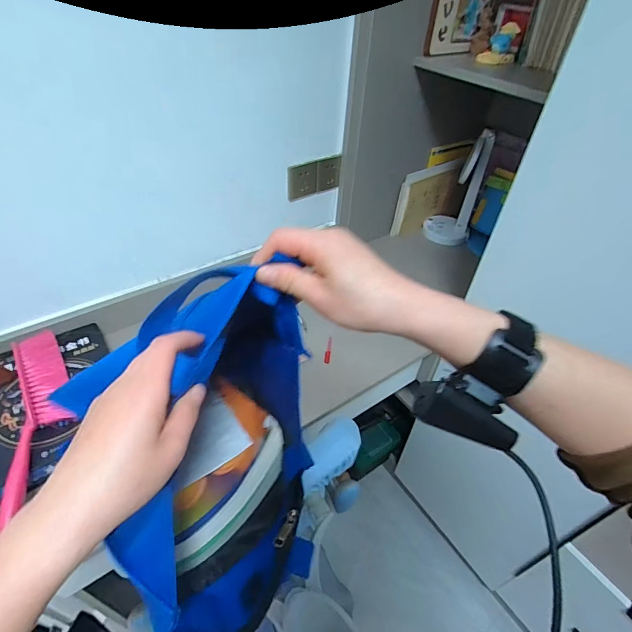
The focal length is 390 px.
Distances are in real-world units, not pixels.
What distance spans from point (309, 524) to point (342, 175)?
0.848 m

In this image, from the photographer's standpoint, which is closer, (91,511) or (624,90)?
(91,511)

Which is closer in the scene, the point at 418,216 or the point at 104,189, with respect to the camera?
the point at 104,189

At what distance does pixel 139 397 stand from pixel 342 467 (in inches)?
15.52

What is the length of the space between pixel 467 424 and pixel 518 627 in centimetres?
133.6

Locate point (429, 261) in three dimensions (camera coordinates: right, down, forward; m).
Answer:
(0.373, -0.182, 1.283)

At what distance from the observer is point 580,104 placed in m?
0.543

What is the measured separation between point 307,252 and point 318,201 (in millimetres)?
865

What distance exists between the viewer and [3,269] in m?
0.831

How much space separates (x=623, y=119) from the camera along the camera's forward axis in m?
0.499

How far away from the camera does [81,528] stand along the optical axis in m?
0.211

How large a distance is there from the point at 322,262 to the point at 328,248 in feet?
0.035

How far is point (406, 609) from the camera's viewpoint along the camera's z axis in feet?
4.201

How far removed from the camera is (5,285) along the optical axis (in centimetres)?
84.3

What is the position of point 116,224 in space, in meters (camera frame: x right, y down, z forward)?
(-0.490, -0.225, 0.953)

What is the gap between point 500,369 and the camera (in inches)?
10.02

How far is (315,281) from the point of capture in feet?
0.937

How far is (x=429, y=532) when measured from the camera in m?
1.373

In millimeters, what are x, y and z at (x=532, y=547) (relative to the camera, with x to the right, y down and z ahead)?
(607, 650, 1089)

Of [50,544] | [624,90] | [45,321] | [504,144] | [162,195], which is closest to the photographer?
[50,544]

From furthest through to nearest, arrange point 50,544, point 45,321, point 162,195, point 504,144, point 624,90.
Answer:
point 504,144 → point 162,195 → point 45,321 → point 624,90 → point 50,544

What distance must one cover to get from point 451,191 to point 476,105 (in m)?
0.261
